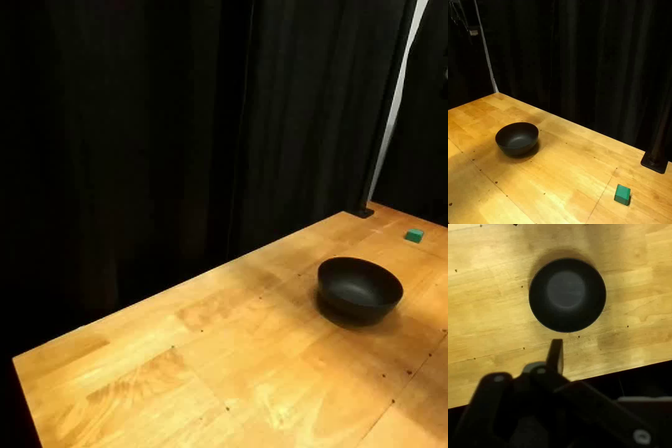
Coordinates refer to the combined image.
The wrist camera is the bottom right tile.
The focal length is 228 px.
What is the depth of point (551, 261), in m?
0.510
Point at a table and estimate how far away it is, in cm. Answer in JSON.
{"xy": [664, 301], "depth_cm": 58.8}
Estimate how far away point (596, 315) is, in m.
0.527
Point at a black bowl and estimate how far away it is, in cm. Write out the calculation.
Location: (567, 296)
Endpoints: (528, 295), (606, 295)
Size in pixels = 606 − 528 = 78 px
True size ≈ 17.0 cm
Depth = focal length × true size / size in pixels = 228 × 17.0 / 78 = 49.7 cm
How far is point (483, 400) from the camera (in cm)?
9.1
